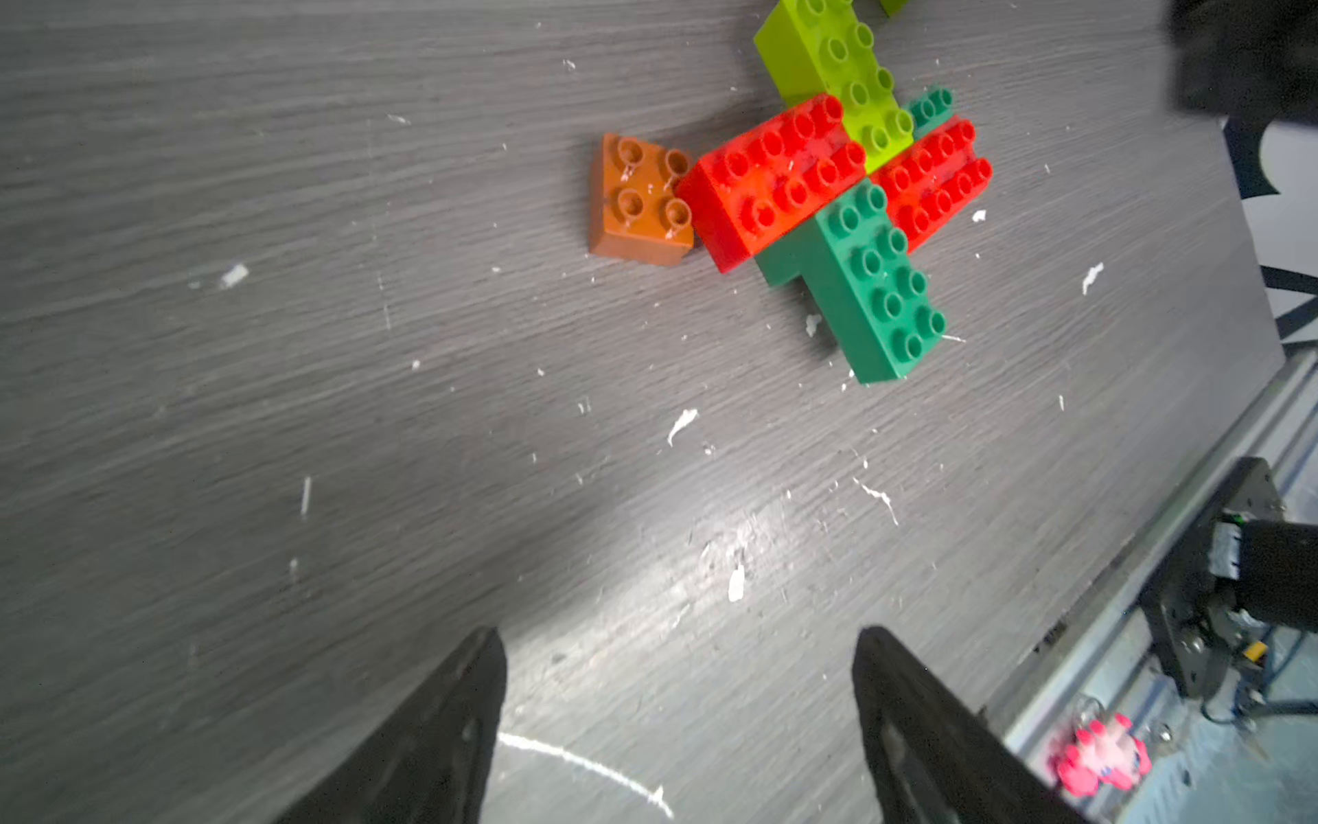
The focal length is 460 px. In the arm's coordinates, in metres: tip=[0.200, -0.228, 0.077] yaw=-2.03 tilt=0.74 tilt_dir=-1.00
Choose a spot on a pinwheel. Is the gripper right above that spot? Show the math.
Pinwheel: pixel (841, 200)
Going straight down, the gripper lands at: (591, 587)
Error right in the image ≈ 0.074 m
Error up in the image ≈ 0.121 m
Image right, in the arm's axes = (cos(yaw), sin(yaw)) = (cos(-2.03), sin(-2.03)) = (-0.443, -0.896)
Image up, in the arm's axes = (-sin(yaw), cos(yaw)) = (0.896, -0.443)
Move = error right × image right + error up × image up = 0.074 × (-0.443, -0.896) + 0.121 × (0.896, -0.443) = (0.076, -0.120) m
Target = tip + move = (0.200, -0.228) + (0.076, -0.120) = (0.276, -0.348) m
Distance to move = √(0.076² + (-0.120)²) = 0.142 m
Lined up (within 0.02 m)? 0.142 ≥ 0.02, so no
